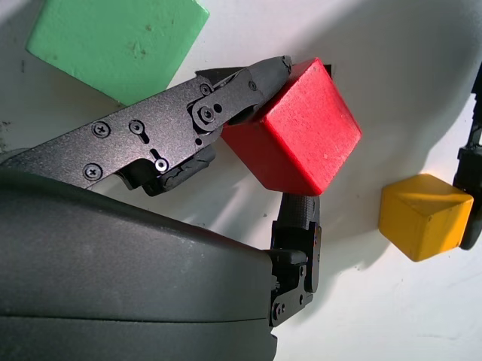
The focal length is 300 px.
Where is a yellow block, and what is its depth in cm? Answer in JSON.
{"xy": [424, 212], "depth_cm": 21.7}
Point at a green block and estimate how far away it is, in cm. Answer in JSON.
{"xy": [124, 47], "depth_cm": 10.8}
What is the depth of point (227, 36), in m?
0.16
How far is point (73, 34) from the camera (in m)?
0.10
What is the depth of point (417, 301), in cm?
36.4
